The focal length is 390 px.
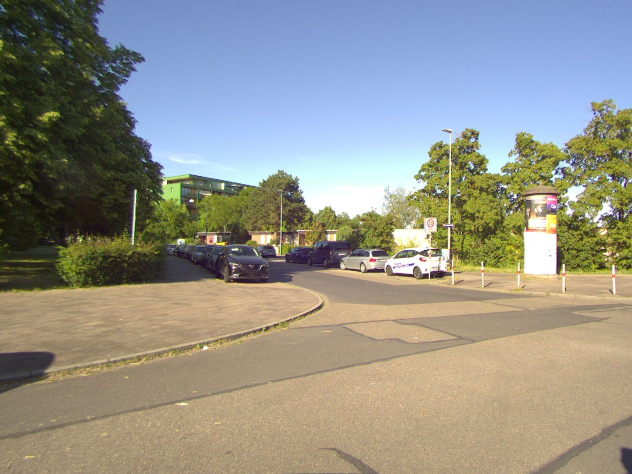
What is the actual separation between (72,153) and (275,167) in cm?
4934

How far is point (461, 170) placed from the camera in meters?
26.2

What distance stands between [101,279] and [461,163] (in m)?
23.0

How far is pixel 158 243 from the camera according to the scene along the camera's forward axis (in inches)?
611

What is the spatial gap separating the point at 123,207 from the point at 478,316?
13461 millimetres

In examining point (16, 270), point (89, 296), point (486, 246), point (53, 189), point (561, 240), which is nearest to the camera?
point (89, 296)

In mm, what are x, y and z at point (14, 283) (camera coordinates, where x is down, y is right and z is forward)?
(1259, -8527, 11322)

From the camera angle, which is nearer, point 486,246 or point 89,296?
point 89,296

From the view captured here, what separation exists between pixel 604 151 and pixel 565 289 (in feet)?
47.8

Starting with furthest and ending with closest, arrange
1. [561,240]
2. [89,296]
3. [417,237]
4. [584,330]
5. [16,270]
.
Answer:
1. [417,237]
2. [561,240]
3. [16,270]
4. [89,296]
5. [584,330]

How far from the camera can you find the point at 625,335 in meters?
6.55

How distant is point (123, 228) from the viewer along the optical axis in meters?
16.3

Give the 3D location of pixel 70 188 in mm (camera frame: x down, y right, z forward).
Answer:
(-1628, -8575, 13984)

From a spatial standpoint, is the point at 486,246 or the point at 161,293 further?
the point at 486,246

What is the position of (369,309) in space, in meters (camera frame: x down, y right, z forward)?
(1.61, 1.23, 8.88)

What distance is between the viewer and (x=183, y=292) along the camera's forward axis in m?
11.0

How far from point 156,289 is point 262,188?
50.4 m

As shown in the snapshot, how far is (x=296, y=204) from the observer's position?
6044 centimetres

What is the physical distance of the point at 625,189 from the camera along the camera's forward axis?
70.6 feet

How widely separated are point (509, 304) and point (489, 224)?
15.7 m

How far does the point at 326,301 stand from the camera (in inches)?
406

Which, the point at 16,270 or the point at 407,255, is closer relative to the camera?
the point at 16,270

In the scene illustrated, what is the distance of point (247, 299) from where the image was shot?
31.7ft
